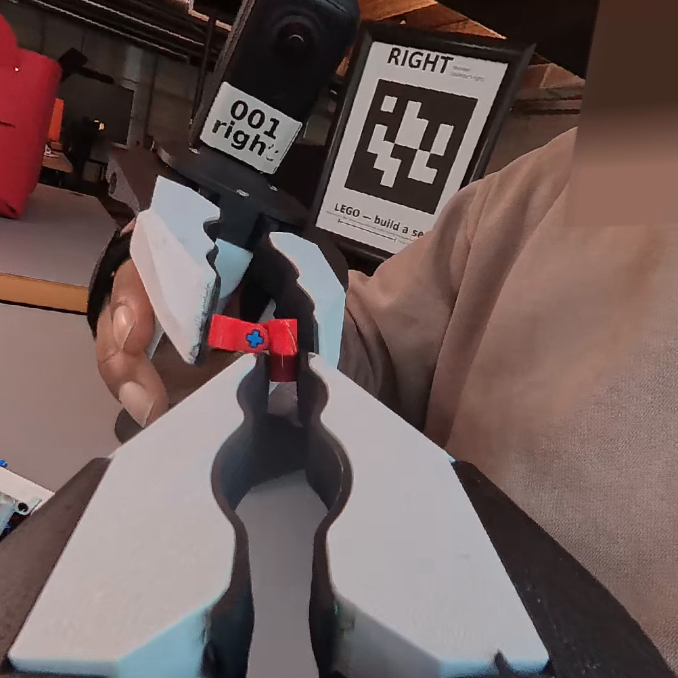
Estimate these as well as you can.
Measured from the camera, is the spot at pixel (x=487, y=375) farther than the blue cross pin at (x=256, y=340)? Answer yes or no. yes
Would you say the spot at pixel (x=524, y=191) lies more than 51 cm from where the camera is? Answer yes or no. no
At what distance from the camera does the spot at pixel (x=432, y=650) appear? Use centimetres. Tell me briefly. Approximately 6.2 cm.
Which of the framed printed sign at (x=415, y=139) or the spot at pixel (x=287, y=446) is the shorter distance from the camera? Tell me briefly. That's the spot at pixel (x=287, y=446).
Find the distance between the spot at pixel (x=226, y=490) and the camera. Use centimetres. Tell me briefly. Somewhere near 9.0 cm.
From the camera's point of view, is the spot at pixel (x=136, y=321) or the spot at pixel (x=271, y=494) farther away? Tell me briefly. The spot at pixel (x=271, y=494) is farther.
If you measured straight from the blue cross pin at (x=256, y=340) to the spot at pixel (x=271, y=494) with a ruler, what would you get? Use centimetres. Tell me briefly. Roughly 27.1 cm.
